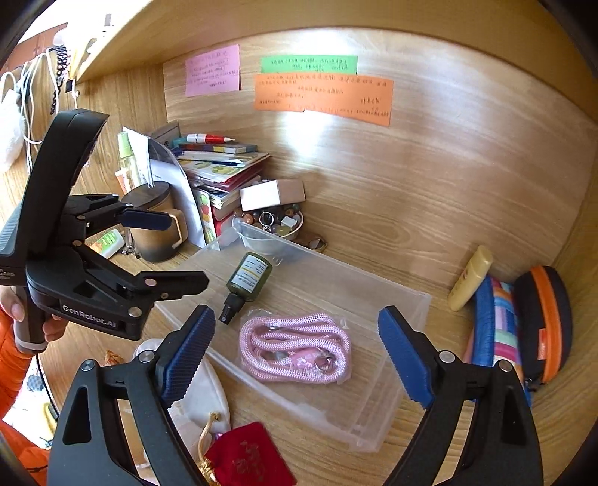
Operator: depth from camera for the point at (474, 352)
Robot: about 0.183 metres
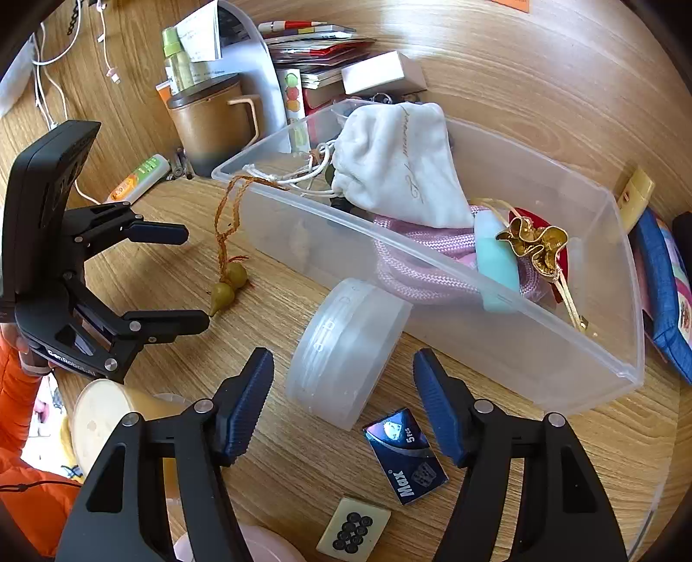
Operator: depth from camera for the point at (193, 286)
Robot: about 0.189 metres
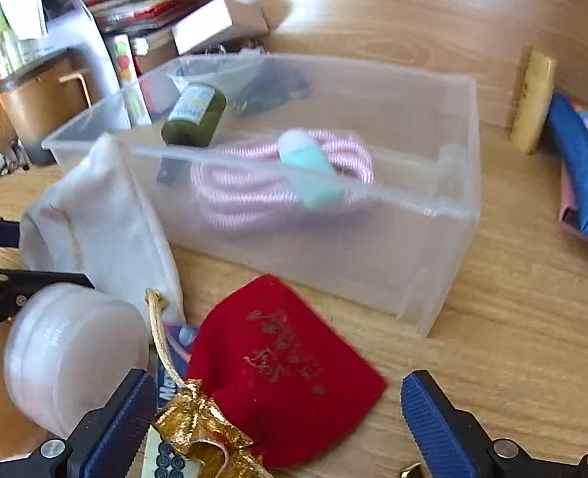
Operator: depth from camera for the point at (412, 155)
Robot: about 0.270 metres
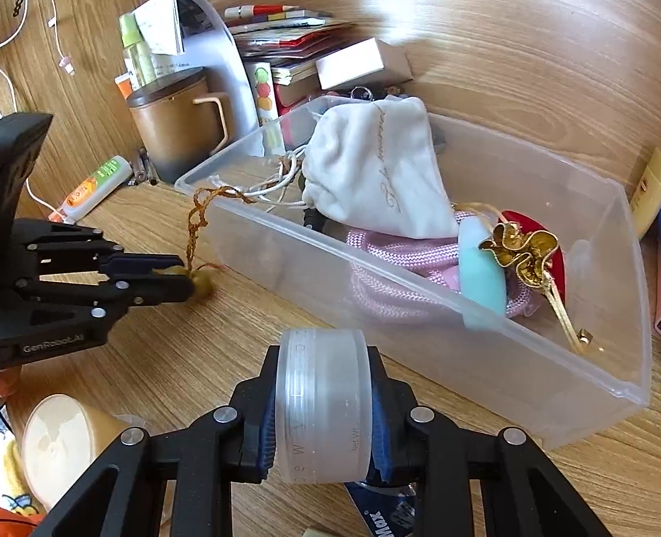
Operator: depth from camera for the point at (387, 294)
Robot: about 0.118 metres
